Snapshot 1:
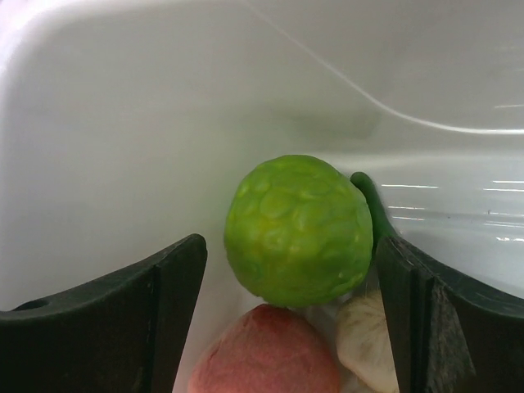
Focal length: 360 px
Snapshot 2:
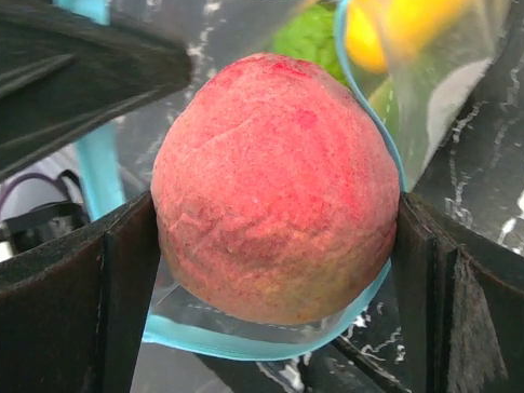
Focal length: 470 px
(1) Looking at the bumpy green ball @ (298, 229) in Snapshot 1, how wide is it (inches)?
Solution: 2.6
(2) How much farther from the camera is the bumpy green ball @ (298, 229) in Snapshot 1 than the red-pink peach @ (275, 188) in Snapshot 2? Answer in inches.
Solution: 1.5
